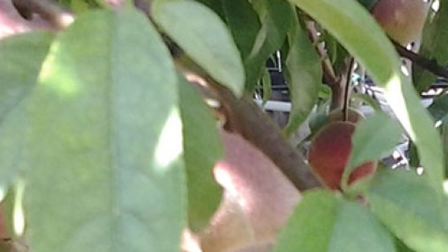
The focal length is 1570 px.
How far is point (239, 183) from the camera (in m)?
0.47
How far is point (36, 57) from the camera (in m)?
0.37
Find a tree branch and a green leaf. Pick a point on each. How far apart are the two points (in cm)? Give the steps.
Tree branch: pixel (265, 136), depth ≈ 48.0 cm
Green leaf: pixel (108, 202), depth ≈ 32.6 cm
Gap across the image ≈ 4.9 cm
Depth gap = 48.0 − 32.6 = 15.4 cm
Distance = √(gap across the image² + depth gap²) = √(4.9² + 15.4²) = 16.2 cm
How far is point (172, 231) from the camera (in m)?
0.32
